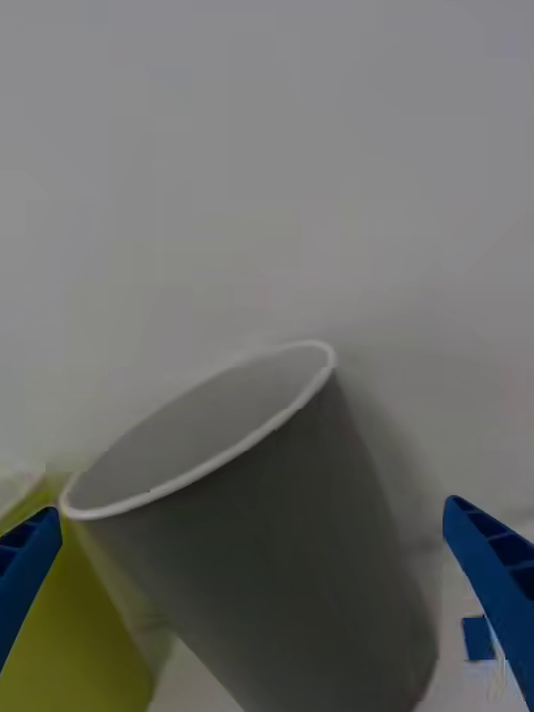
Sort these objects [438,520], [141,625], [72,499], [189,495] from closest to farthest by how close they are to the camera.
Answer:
[189,495]
[72,499]
[438,520]
[141,625]

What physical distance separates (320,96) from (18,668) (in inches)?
18.53

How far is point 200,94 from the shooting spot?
38.9cm

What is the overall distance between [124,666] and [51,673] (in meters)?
0.078

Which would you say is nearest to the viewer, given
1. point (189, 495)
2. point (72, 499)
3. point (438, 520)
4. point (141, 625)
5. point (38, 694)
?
point (189, 495)

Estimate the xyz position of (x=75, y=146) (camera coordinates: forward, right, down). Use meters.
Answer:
(0.416, -0.157, -0.171)

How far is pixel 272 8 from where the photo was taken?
36.4 cm

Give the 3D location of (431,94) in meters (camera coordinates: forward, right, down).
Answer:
(0.362, 0.115, -0.182)

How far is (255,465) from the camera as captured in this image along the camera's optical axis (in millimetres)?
258

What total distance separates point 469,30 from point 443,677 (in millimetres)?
435

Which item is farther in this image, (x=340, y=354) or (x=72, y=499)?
(x=340, y=354)

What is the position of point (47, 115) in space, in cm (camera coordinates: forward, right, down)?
(41.2, -17.8, -19.5)

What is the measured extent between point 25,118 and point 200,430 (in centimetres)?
29.6

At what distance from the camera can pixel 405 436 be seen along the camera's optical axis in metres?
0.438

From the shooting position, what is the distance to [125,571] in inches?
12.22

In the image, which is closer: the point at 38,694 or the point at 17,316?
the point at 38,694

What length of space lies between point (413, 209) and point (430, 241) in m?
0.027

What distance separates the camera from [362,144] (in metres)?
0.380

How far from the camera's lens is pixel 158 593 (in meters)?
0.299

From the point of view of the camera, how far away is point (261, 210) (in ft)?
1.329

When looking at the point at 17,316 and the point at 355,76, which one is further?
the point at 17,316

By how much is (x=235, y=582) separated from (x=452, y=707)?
0.569 ft

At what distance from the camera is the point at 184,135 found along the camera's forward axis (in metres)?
0.399
